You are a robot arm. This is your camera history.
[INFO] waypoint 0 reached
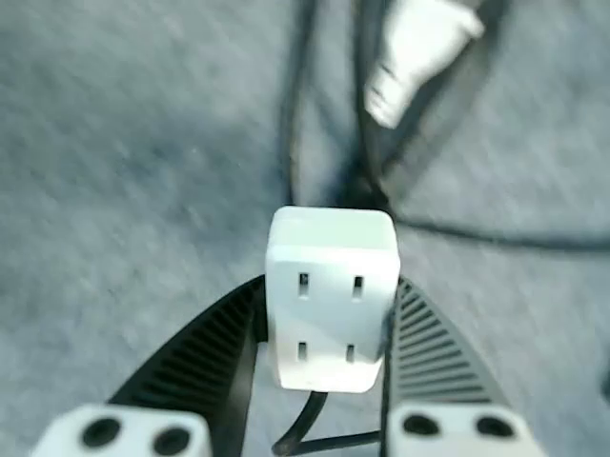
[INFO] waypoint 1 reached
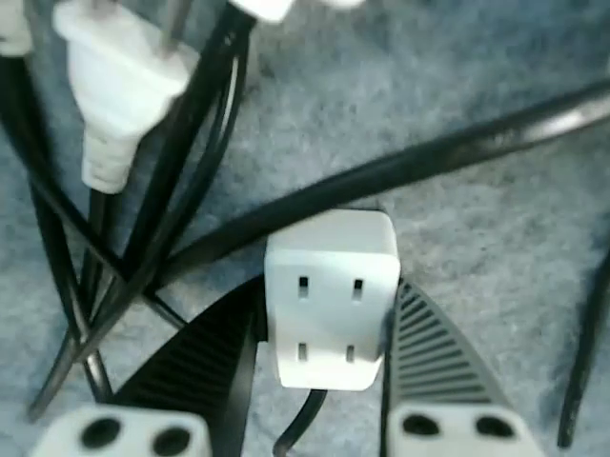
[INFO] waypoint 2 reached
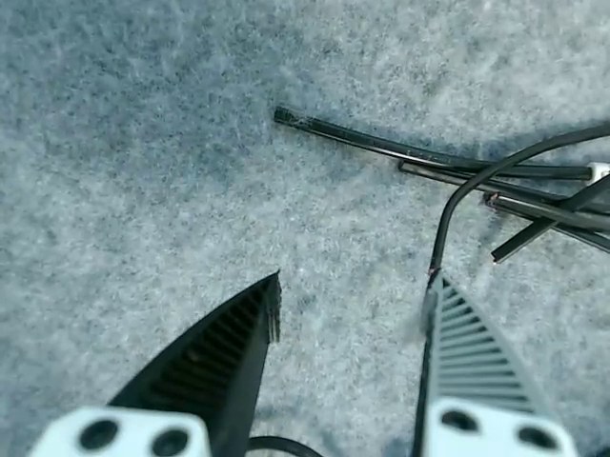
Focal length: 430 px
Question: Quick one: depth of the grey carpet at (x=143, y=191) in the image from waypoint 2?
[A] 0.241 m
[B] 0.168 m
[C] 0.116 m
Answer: [A] 0.241 m

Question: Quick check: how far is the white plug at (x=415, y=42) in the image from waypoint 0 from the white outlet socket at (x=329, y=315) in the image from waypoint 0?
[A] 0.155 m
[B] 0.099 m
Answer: [B] 0.099 m

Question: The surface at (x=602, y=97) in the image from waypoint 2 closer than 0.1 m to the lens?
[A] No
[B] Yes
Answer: [A] No

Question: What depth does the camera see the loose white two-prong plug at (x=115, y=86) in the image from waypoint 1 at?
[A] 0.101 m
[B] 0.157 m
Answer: [A] 0.101 m

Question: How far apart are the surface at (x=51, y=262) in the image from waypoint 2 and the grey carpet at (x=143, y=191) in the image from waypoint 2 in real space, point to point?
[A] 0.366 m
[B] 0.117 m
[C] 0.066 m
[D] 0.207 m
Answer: [C] 0.066 m

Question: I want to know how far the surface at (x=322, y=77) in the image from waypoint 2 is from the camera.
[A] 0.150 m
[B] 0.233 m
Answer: [B] 0.233 m

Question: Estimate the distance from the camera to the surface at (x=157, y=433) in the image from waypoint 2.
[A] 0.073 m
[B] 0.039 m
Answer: [A] 0.073 m

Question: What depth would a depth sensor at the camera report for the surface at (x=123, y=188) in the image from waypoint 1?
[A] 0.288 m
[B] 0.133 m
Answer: [B] 0.133 m

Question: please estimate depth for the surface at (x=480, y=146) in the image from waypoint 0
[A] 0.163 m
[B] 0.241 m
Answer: [A] 0.163 m

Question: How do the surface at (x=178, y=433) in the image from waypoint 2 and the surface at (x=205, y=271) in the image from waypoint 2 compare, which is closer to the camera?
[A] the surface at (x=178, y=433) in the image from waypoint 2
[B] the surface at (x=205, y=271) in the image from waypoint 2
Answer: [A] the surface at (x=178, y=433) in the image from waypoint 2

